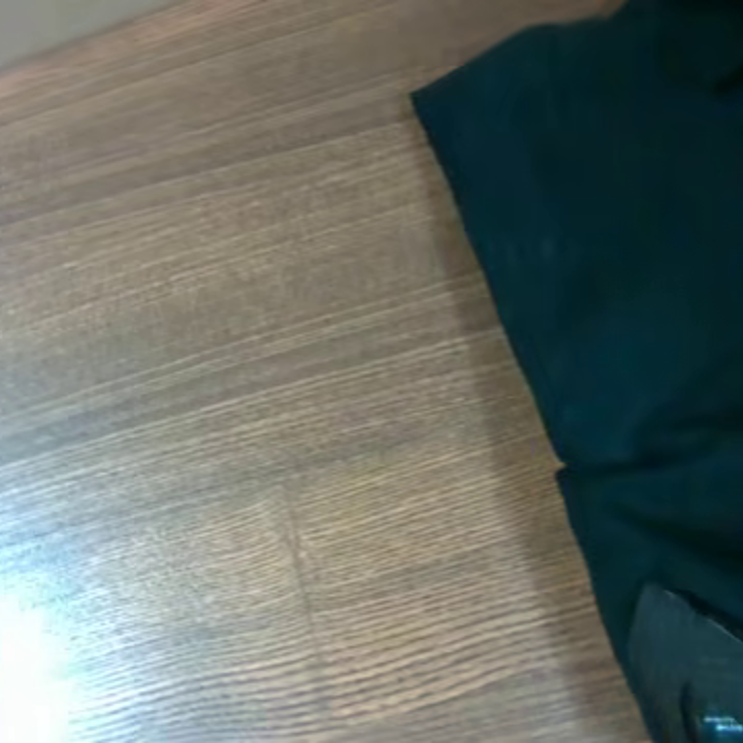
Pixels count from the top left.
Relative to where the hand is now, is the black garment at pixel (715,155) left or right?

Right

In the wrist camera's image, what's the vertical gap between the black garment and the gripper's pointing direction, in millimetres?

Up 41 mm

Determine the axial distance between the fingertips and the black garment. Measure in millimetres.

188 mm

